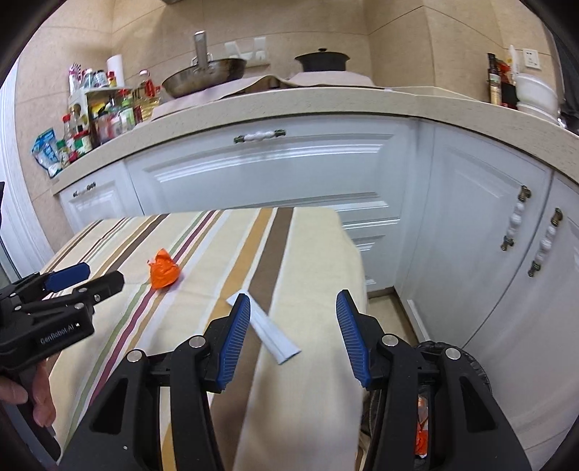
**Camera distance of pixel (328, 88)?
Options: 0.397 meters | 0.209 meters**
0.397 meters

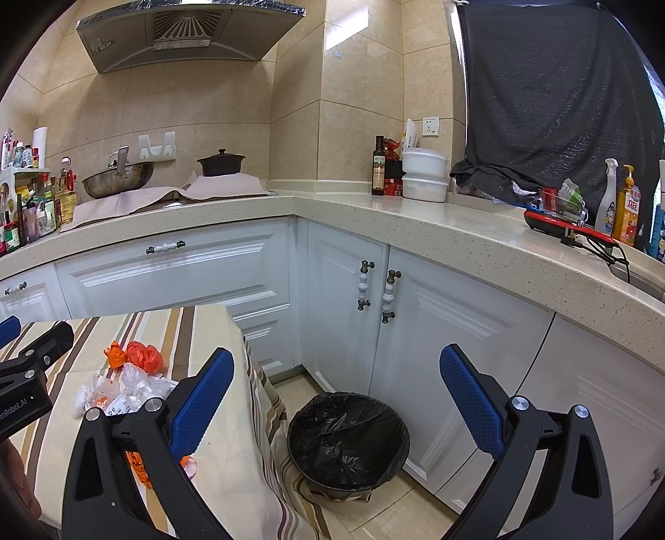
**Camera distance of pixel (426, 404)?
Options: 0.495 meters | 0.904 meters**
0.495 meters

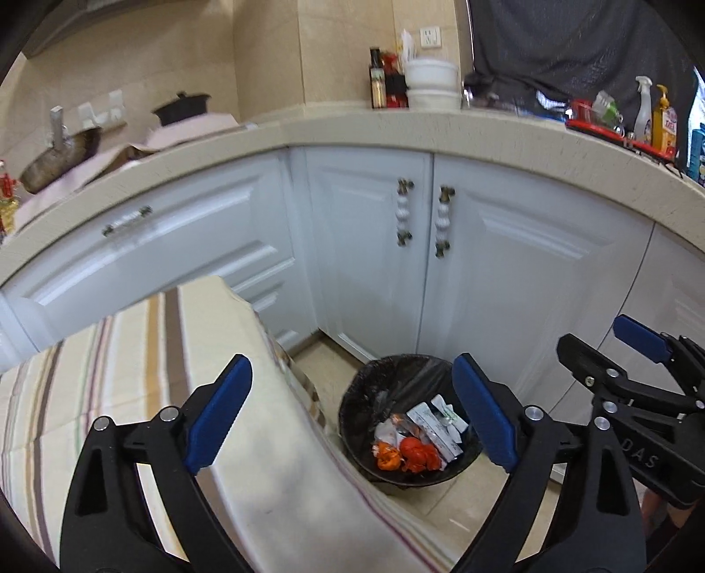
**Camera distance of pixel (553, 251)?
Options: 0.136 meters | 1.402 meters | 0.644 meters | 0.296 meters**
0.296 meters

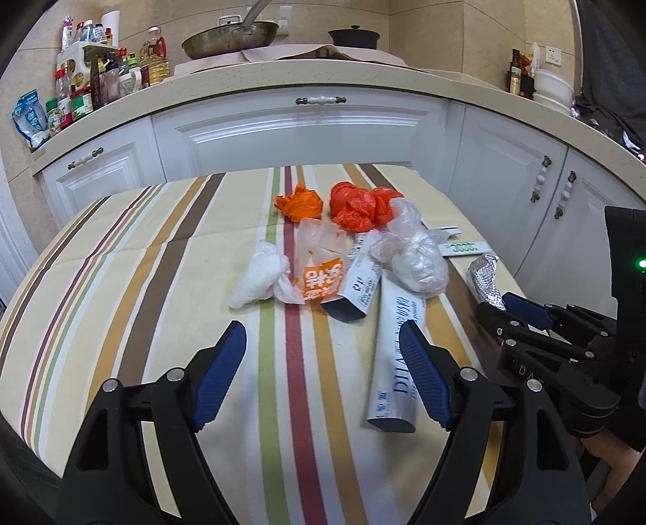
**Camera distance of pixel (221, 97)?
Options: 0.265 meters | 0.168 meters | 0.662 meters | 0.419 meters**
0.419 meters

